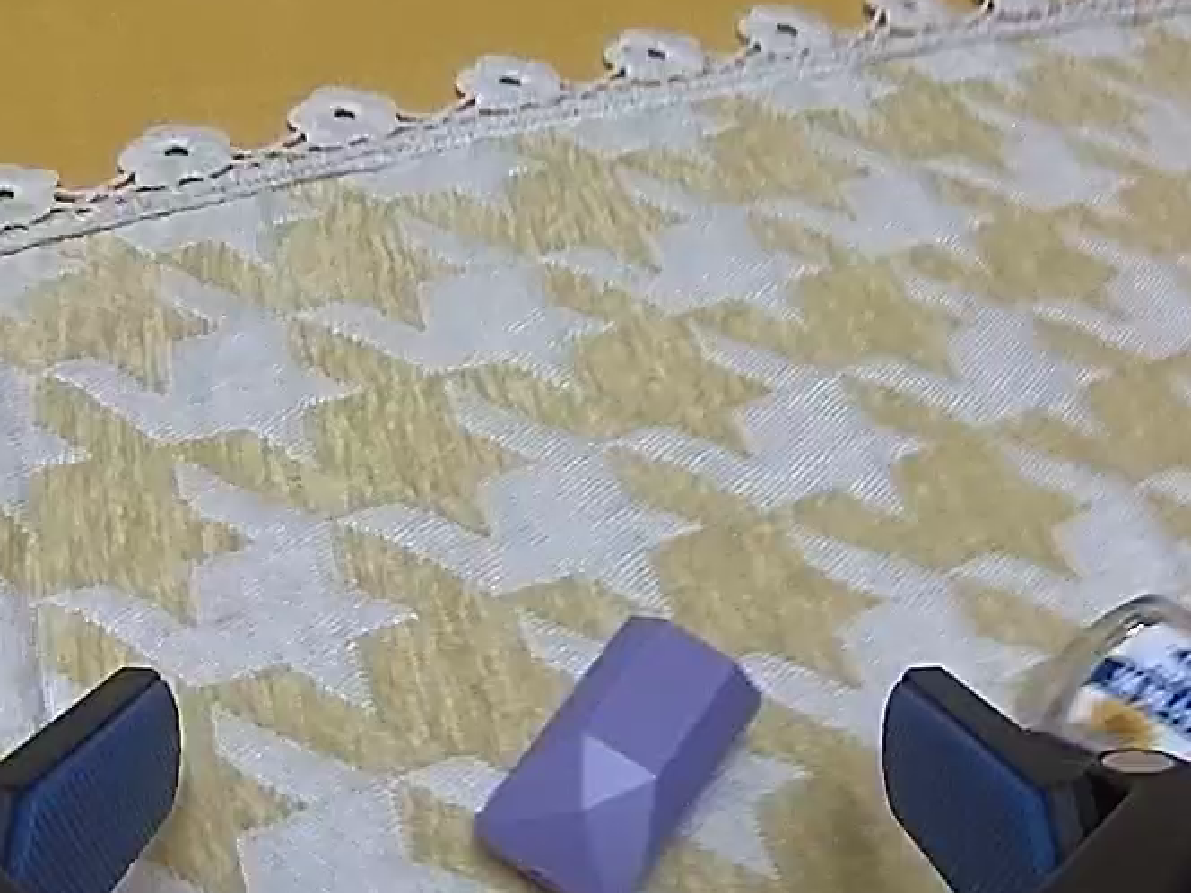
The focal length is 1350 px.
Which direction, right or left, would a robot push the purple block at x=659, y=707 to get it to the yellow patterned cloth at x=899, y=350?
right
Is the purple block at x=659, y=707 narrower than a width of 8 mm? Answer yes or no.
No.
On screen, must the yellow patterned cloth at x=899, y=350 move down or up to reach the purple block at x=659, y=707?
down
